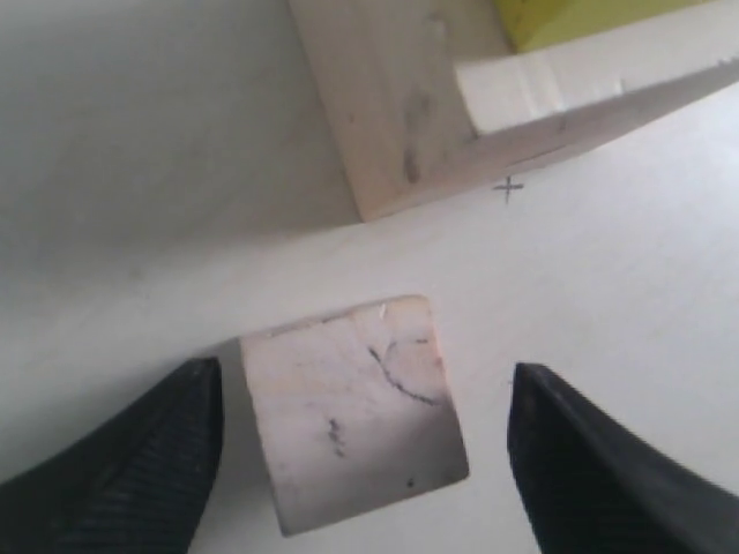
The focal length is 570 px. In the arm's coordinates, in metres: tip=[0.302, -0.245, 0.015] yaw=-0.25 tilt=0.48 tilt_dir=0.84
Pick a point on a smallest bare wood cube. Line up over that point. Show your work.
Smallest bare wood cube: pixel (345, 409)
Going straight down, the gripper lands at: (375, 402)
Gap right in the image ≈ -0.007 m
Gap up in the image ≈ 0.000 m
Image right, in the arm's axes = (cos(yaw), sin(yaw)) = (cos(-0.25), sin(-0.25)) = (0.969, -0.247)
Image up, in the arm's axes = (-sin(yaw), cos(yaw)) = (0.247, 0.969)
Move = gap right · image right + gap up · image up = -0.007 · (0.969, -0.247) + 0.000 · (0.247, 0.969) = (-0.007, 0.002) m
Goal = tip + move = (0.302, -0.245) + (-0.007, 0.002) = (0.295, -0.243) m
Distance to move = √((-0.007)² + 0.002²) = 0.007 m
Lined up already (within 0.02 m)? 0.007 < 0.02, so yes
